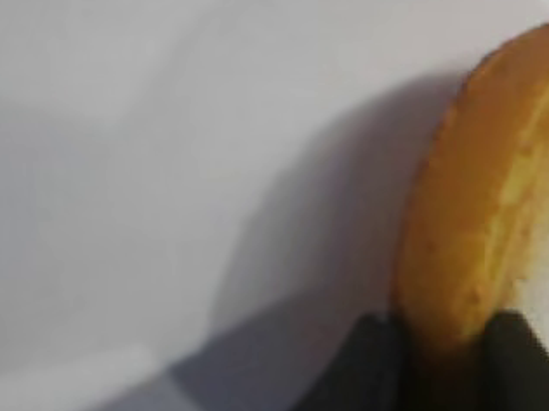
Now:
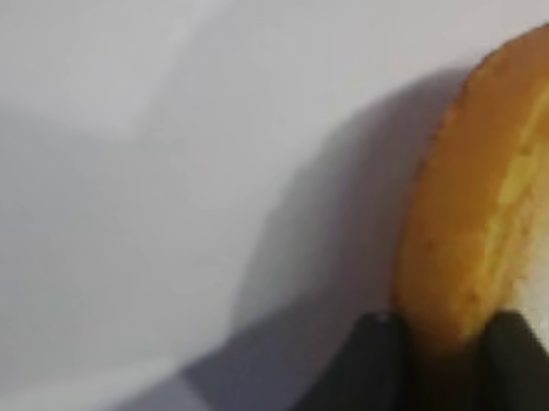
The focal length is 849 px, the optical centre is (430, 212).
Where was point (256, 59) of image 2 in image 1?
[317, 76]
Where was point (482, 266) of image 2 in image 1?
moved
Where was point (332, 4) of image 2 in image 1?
[386, 25]
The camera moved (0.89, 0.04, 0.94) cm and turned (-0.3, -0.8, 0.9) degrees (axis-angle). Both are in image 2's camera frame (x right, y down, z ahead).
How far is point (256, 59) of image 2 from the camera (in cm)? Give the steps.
Same point in image 1: (317, 76)
Lens distortion: small
Without the rotation = (317, 76) rotated by (0.3, 0.8, -0.9) degrees = (327, 73)
Shift in x = 327 − 256 = 71 px
Pixels from centre = 327 − 430 = -103 px
Depth = (focal length × move right − pixels from centre × move ahead) ÷ shift = (849 × 0.89 − (-103) × 0.94) ÷ 71 = (755.61 − (-96.82)) ÷ 71 = 852.43 ÷ 71 = 12.0 cm
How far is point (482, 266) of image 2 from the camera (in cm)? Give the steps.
Same point in image 1: it moved, so can't triangulate
Estimated depth ≈ 11.5 cm
